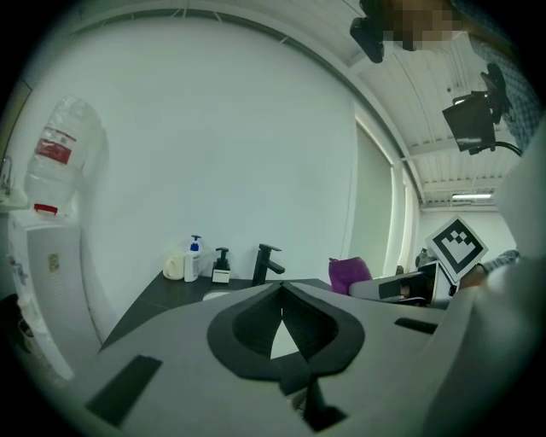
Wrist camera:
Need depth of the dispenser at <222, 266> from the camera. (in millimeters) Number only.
476

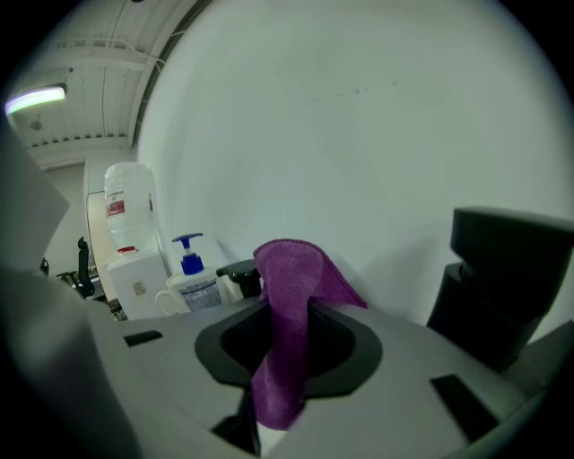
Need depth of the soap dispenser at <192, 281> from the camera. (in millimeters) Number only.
159

